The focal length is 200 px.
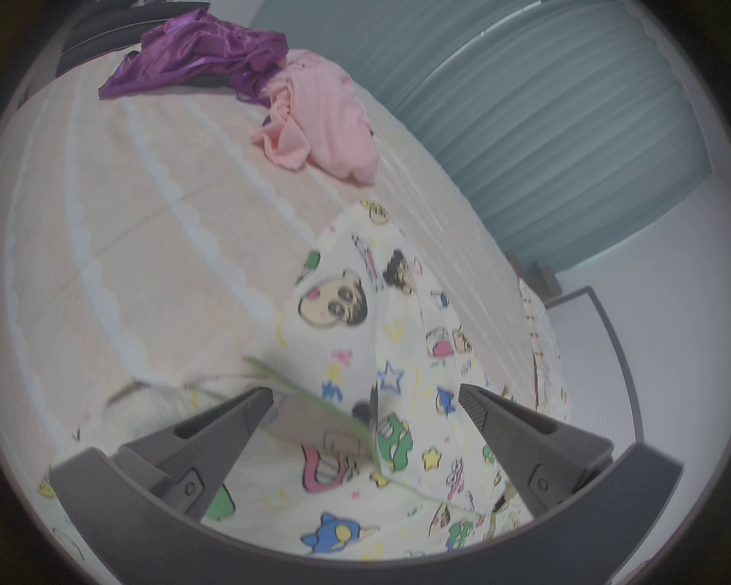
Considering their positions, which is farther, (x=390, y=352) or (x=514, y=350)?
(x=514, y=350)

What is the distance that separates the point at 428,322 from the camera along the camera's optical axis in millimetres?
215

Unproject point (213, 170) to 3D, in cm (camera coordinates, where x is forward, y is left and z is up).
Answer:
(13.0, 13.3, 10.9)

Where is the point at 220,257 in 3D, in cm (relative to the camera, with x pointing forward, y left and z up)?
(11.6, 9.8, 2.4)

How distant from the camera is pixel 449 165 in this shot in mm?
1058

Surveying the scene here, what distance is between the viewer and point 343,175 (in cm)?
23.0

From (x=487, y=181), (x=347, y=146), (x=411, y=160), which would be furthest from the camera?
(x=487, y=181)

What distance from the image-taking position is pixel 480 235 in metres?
0.71

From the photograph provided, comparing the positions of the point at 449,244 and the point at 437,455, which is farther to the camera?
the point at 449,244

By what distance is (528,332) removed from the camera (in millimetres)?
668

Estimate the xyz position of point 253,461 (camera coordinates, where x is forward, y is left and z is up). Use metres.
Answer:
(0.075, 0.058, -0.088)

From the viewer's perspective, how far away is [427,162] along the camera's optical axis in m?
0.67

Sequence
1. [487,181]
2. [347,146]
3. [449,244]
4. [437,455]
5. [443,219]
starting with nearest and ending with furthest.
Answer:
[437,455], [347,146], [449,244], [443,219], [487,181]

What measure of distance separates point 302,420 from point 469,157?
1441mm

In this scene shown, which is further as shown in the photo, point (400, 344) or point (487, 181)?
point (487, 181)

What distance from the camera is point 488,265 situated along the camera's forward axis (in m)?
0.58

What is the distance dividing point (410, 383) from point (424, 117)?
1.40m

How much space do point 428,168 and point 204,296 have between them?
764 millimetres

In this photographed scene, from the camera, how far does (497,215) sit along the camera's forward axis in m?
1.15

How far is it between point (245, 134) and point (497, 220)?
1.50 metres

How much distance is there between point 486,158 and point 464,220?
0.77 meters

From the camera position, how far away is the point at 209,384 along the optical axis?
0.07 m
